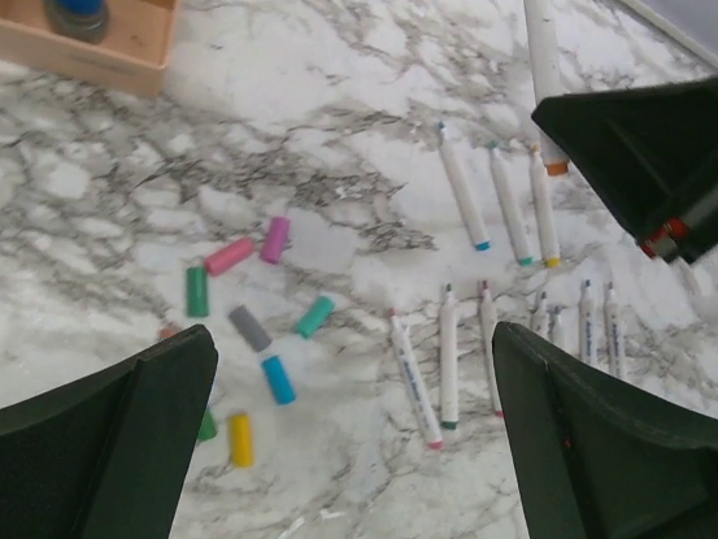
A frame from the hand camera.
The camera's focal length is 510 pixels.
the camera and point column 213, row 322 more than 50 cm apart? no
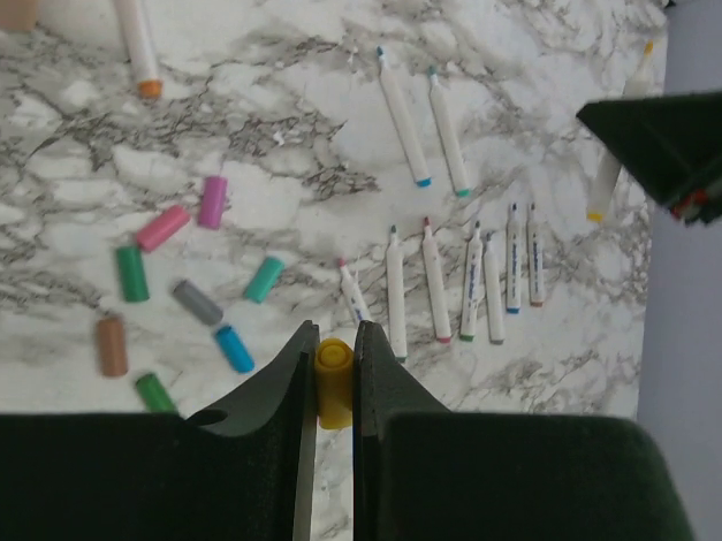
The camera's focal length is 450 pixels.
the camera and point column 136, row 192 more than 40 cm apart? no
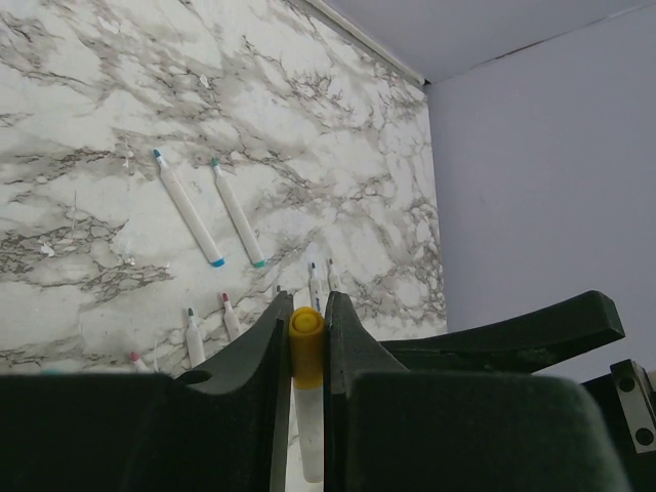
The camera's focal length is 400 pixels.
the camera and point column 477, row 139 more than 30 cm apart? yes
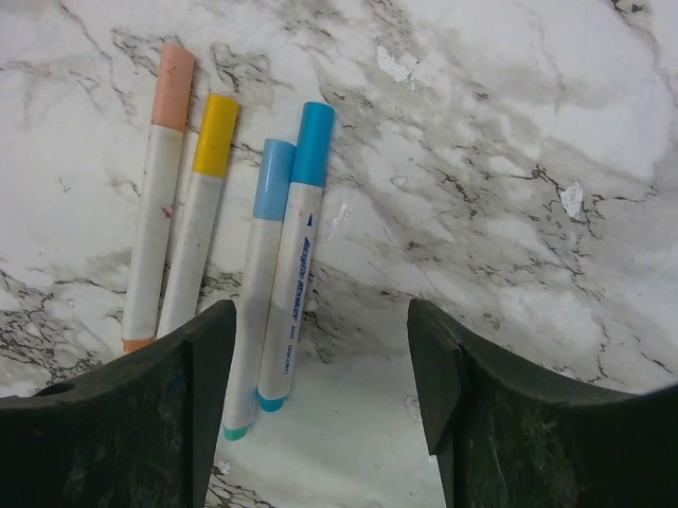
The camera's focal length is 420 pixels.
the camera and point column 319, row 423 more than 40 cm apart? no
